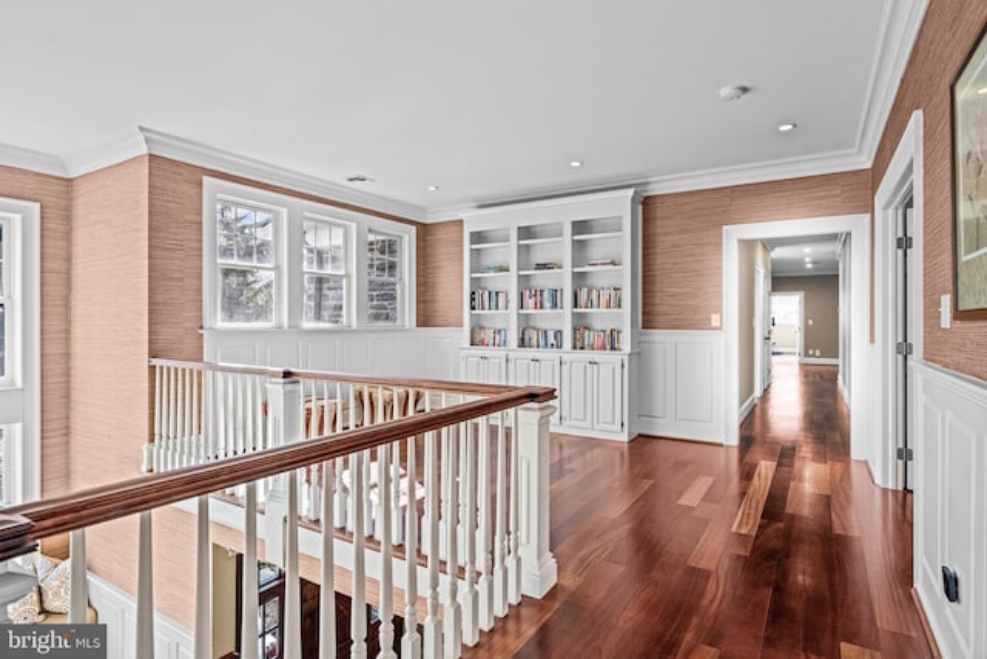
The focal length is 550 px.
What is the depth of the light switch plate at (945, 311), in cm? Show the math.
Endpoints: (945, 294), (945, 329)
True span ≈ 12.6 cm
Span in the image = 329 - 294 = 35 px
Distance = focal length * true span / span in the image = 550 * 12.6 / 35 = 198.0 cm
